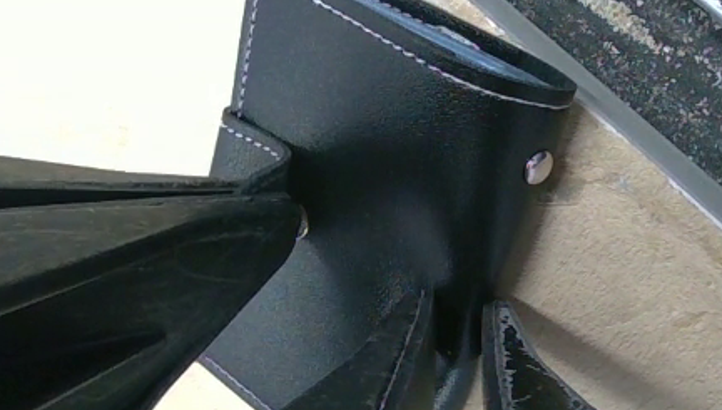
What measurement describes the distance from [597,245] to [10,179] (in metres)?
0.10

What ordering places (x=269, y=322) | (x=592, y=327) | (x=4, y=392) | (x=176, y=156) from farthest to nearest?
1. (x=176, y=156)
2. (x=269, y=322)
3. (x=592, y=327)
4. (x=4, y=392)

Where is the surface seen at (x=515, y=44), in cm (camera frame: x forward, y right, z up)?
(13.9, 3.1, 3.2)

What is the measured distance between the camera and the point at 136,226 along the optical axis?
123 millimetres

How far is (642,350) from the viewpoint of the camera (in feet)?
0.43

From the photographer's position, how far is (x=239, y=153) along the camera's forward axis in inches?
6.44

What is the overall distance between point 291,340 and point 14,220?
0.07 meters

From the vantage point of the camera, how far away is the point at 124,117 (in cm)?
23.0

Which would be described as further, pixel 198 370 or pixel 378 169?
pixel 198 370

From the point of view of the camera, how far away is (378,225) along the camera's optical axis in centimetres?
14.6

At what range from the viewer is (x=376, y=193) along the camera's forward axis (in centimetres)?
14.4

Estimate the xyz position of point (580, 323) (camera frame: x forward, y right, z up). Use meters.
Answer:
(0.138, 0.044, -0.024)

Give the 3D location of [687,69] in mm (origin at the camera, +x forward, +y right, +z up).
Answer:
(131, 64, 27)

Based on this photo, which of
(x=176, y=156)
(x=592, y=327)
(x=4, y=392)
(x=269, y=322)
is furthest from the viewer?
(x=176, y=156)

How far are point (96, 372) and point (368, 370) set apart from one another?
0.162ft

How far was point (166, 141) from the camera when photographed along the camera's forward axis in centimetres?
21.8

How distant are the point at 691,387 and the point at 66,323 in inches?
4.16

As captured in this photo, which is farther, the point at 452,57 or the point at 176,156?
the point at 176,156

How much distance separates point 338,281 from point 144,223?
47mm

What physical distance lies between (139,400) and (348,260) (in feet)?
0.15

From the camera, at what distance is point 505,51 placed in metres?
0.13

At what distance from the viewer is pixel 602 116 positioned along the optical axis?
12.9 centimetres

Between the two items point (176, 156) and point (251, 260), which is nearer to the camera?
point (251, 260)
